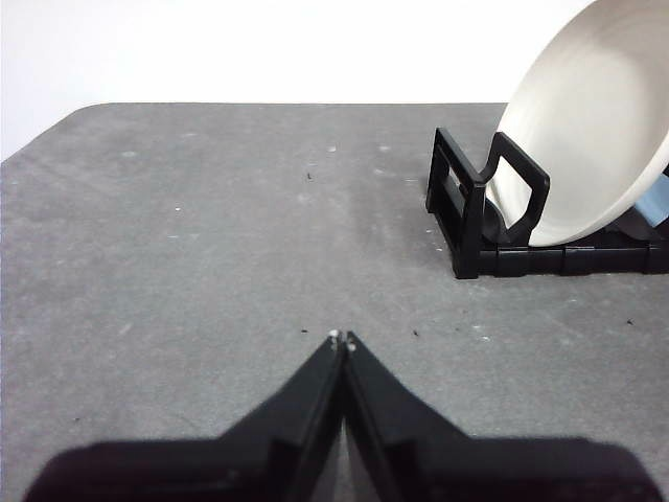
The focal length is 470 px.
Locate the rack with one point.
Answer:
[486,204]

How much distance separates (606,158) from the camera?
0.351 metres

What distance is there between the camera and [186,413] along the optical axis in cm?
25.4

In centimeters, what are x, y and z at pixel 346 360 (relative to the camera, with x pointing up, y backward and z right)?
(-2.5, -11.0, 0.1)

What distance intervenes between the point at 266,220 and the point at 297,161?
0.140 metres

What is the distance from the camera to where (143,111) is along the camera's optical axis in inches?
27.28

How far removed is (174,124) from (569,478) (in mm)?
673

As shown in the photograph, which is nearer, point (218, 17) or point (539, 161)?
point (539, 161)

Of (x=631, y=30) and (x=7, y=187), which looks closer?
(x=631, y=30)

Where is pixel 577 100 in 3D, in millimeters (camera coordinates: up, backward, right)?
(126, -397, 195)

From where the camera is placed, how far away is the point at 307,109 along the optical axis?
0.721 metres

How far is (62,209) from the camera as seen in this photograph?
17.28 inches

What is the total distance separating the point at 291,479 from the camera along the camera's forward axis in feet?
0.218

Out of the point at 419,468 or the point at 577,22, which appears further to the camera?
the point at 577,22

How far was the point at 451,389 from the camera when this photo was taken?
0.894ft

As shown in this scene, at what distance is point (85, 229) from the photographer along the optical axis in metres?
0.410

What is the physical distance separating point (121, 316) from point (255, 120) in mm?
418

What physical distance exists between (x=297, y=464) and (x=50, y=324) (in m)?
0.301
